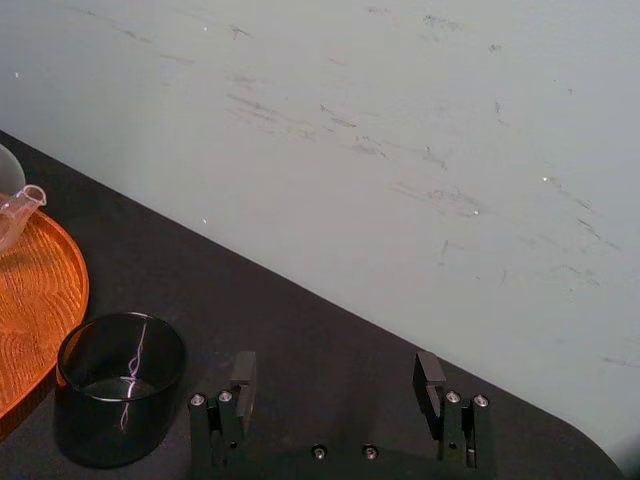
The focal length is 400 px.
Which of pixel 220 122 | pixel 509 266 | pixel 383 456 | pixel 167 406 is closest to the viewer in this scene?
pixel 383 456

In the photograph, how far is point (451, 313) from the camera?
0.401 metres

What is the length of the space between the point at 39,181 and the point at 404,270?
16.58 inches

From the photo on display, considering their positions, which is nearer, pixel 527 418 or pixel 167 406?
pixel 167 406

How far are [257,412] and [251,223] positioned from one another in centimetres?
21.4

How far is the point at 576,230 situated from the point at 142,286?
0.388m

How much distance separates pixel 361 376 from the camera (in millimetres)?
354

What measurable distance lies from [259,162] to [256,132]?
0.030 metres

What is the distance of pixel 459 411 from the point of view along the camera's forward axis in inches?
5.84

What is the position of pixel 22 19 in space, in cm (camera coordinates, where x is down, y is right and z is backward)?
(-25.9, -34.1, -44.6)

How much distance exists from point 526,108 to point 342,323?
26.0cm

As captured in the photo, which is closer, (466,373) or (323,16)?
(323,16)

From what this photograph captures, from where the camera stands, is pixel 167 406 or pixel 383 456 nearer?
pixel 383 456

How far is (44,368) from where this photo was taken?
0.823 feet

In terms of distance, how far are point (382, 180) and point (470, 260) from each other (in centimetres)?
11.4

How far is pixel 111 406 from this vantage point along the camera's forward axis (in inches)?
7.70

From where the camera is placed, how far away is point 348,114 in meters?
0.365

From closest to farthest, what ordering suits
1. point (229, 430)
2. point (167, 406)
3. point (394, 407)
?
point (229, 430) < point (167, 406) < point (394, 407)

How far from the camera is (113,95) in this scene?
0.440 metres

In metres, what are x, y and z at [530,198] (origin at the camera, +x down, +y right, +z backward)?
(-0.042, 0.182, -0.341)

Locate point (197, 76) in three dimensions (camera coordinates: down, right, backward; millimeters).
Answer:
(-173, -127, -399)

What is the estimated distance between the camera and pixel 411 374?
1.244ft

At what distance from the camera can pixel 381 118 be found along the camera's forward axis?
357 millimetres
